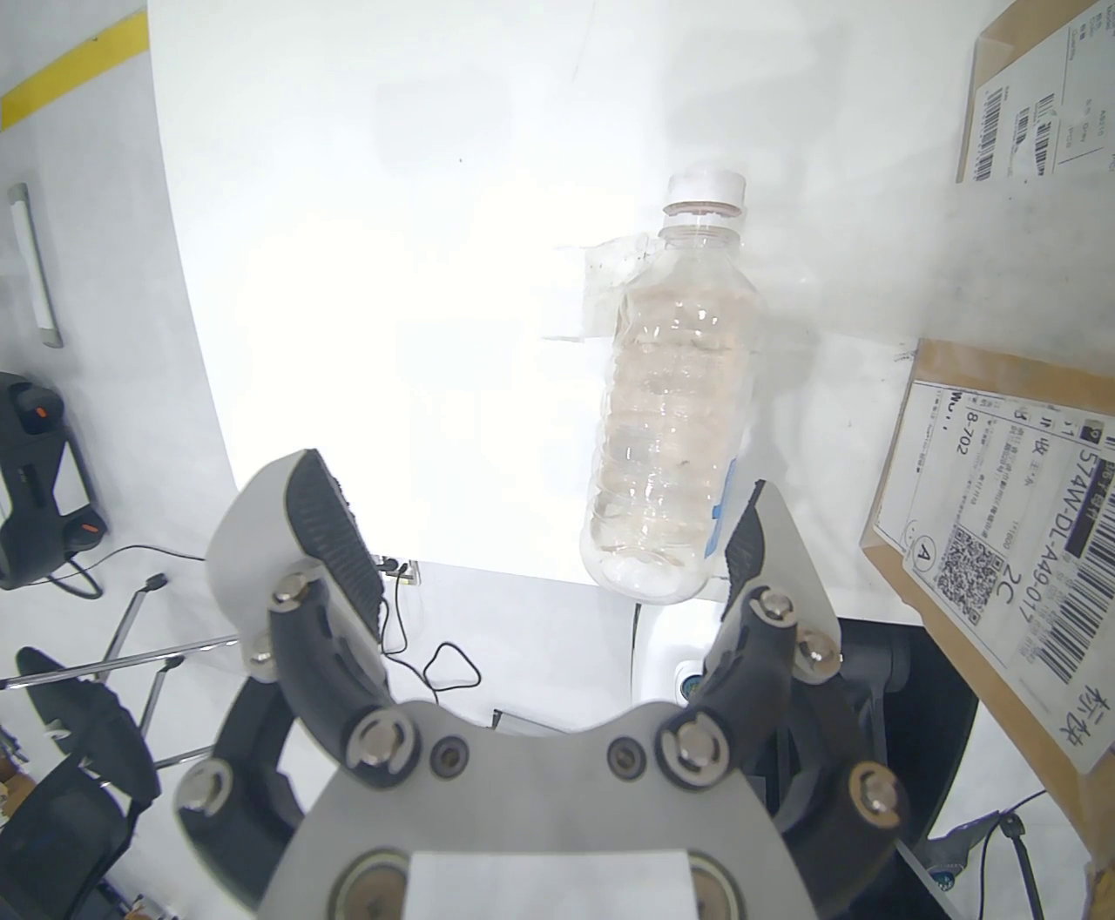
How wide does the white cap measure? 0.02 meters
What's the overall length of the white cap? 0.03 meters
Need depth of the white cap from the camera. 0.15 meters
